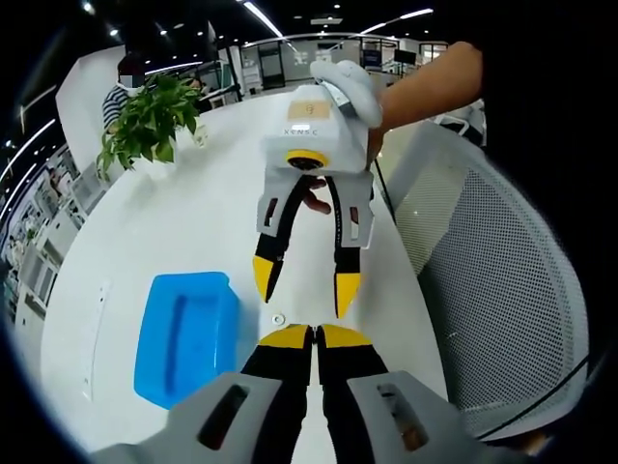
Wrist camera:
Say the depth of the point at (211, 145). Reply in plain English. Around 660 mm.
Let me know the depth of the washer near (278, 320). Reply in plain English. That's 224 mm.
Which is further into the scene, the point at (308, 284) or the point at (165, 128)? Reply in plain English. The point at (165, 128) is further away.
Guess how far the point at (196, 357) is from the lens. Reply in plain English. It's 187 mm away.
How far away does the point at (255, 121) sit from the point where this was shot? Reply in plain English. The point at (255, 121) sits about 802 mm away.
